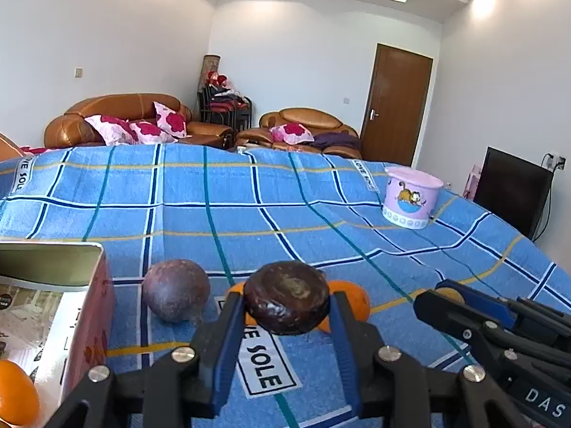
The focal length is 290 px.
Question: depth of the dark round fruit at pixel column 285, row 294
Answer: Somewhere near 11.6 centimeters.

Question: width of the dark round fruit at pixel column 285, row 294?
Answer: About 3.5 centimeters.

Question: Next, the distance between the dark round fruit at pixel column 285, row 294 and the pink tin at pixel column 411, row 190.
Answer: approx 37.6 centimeters

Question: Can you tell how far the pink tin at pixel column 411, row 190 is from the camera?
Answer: I'd estimate 42.4 centimeters.

